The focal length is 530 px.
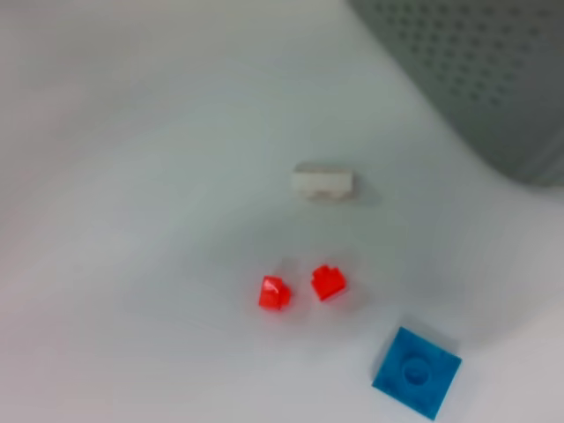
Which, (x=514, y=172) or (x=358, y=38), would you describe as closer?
(x=514, y=172)

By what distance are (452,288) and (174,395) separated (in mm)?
155

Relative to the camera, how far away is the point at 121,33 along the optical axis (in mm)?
351

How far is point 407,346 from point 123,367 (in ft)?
0.486

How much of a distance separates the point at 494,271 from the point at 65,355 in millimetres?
232

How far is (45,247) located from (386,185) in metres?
0.198

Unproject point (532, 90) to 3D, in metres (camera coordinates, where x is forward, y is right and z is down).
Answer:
(0.209, 0.095, -0.048)

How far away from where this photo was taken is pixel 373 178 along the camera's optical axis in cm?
30.6

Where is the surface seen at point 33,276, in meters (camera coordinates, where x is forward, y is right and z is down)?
(0.304, -0.143, 0.036)

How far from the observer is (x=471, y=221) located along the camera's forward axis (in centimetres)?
29.3

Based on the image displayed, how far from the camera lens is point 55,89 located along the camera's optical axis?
13.45 inches

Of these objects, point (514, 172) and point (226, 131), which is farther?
point (226, 131)

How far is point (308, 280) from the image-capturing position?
0.291 meters

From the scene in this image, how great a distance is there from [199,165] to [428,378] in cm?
17.2

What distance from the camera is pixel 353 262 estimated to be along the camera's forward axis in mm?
292

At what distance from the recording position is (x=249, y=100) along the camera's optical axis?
32.8 cm

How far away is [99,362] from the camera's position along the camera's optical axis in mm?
286

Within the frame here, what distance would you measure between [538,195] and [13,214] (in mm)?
299

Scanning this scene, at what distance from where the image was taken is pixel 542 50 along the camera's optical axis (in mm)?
188

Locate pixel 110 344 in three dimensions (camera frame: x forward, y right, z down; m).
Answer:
(0.288, -0.095, 0.070)

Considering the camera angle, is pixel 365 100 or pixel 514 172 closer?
pixel 514 172
